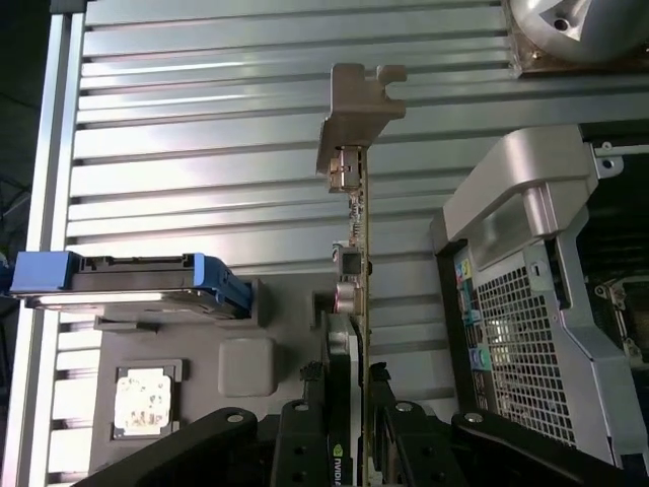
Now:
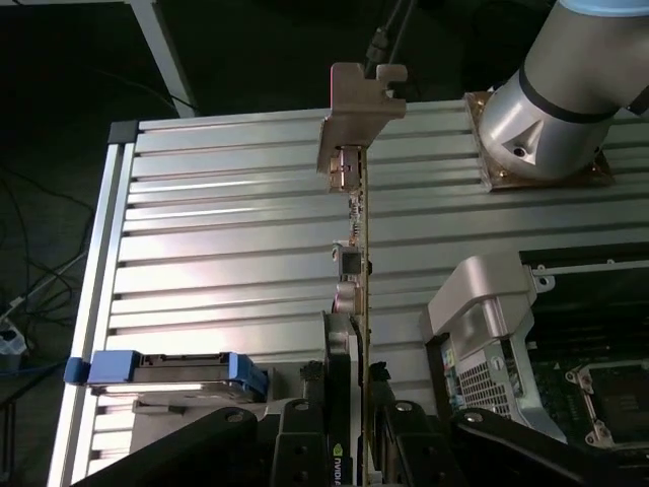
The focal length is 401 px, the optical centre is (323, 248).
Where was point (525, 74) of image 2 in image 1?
out of view
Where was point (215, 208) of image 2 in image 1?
[187, 95]
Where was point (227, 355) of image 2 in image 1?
[192, 257]
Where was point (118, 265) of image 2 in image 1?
[73, 163]
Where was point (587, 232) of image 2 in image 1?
hidden
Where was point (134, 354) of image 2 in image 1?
[71, 256]
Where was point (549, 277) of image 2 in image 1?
[615, 158]
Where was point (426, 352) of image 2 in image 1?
[436, 263]
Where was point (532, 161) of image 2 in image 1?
[577, 37]
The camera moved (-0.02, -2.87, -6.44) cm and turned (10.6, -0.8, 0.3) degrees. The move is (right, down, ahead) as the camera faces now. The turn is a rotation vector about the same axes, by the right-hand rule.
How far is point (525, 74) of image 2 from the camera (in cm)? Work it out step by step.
Same point in image 1: out of view, so can't triangulate
Depth by eye ≈ 44.2 cm
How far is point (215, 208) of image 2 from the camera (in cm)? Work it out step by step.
Same point in image 1: (187, 95)
Lens distortion: small
With the camera's turn undone = (187, 95) rotated by (-10.6, 0.8, -0.3) degrees = (199, 176)
Parallax in y = 176 - 208 = -32 px
Pixels from centre = 176 - 248 = -72 px
Depth = (focal length · move down - pixels from centre · move ahead) / parallax = (401 · (-2.87) - (-72) · (-6.44)) / (-32) = (-1150.87 - 463.68) / (-32) = -1614.55 / (-32) = 50.5 cm
